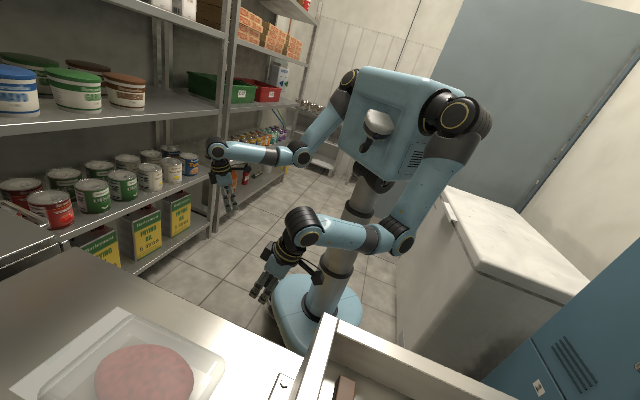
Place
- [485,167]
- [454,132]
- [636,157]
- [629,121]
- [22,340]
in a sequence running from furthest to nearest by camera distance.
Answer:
[485,167]
[629,121]
[636,157]
[454,132]
[22,340]

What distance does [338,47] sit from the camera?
130.69 inches

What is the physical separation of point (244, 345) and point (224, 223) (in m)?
1.772

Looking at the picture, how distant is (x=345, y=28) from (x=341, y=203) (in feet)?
7.687

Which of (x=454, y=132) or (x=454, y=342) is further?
(x=454, y=342)

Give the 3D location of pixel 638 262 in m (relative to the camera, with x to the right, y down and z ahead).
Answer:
(0.861, 0.169, 0.652)

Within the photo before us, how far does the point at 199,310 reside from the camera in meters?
0.426

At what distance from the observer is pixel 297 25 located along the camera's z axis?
2.873 metres

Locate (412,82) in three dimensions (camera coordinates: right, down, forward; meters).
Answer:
(0.244, -0.310, 0.637)

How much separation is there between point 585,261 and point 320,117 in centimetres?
153.2

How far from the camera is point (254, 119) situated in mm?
2731

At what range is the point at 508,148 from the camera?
174.7 centimetres

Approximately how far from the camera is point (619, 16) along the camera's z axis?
1363mm

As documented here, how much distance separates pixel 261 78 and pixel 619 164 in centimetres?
276.7

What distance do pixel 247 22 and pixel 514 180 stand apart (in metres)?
2.126

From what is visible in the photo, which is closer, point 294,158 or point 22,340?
point 22,340

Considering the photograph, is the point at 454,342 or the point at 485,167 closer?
the point at 454,342

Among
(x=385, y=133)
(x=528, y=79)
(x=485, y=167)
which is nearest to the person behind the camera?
(x=385, y=133)

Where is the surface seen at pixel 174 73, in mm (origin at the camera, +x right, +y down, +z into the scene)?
(-941, -818, 1560)

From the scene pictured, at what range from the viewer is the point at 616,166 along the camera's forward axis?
1267mm

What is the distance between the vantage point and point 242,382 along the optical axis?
1.152 ft

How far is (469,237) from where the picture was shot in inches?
42.92

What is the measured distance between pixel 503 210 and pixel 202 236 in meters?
2.123
